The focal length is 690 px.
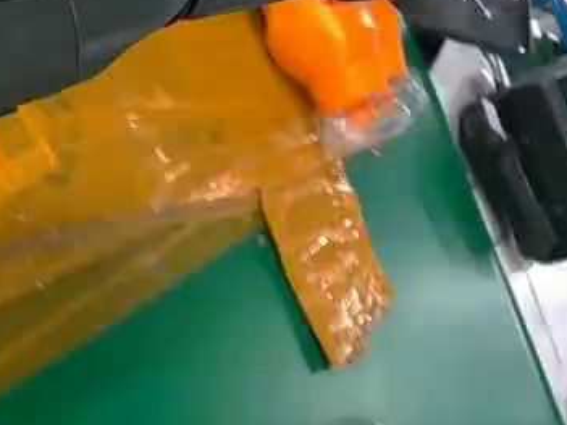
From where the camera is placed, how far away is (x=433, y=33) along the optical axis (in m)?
0.83

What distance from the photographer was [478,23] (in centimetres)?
86.9

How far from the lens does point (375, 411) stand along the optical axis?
48.8 centimetres

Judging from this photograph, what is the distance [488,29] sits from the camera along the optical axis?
0.86 m
